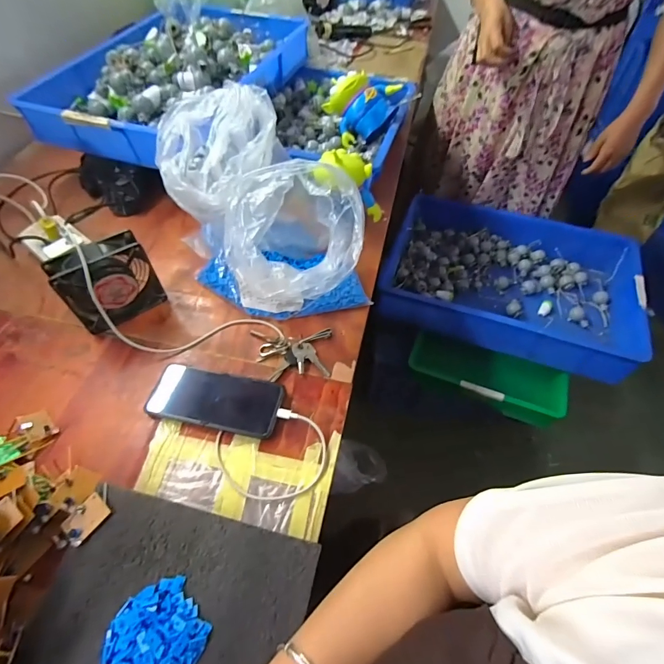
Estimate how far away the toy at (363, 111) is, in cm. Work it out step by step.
Opposite edges: (396, 83), (367, 143)
Real size parallel to the image plane ≈ 14.4 cm
Size in the image = √((396 − 367)² + (143 − 83)²) = 67 px
Focal length ≈ 380 px
Distance from the camera = focal length × real size / size in the image = 380 × 14.4 / 67 = 81.7 cm
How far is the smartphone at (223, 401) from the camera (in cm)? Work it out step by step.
Opposite edges: (151, 392), (277, 418)
Real size parallel to the image plane ≈ 16.7 cm
Size in the image = √((277 − 151)² + (418 − 392)²) = 129 px
Distance from the camera = focal length × real size / size in the image = 380 × 16.7 / 129 = 49.2 cm
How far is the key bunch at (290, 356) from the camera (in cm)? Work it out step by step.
Opposite edges: (250, 333), (332, 331)
Real size parallel to the image plane ≈ 11.7 cm
Size in the image = √((332 − 250)² + (333 − 331)²) = 82 px
Distance from the camera = focal length × real size / size in the image = 380 × 11.7 / 82 = 54.2 cm
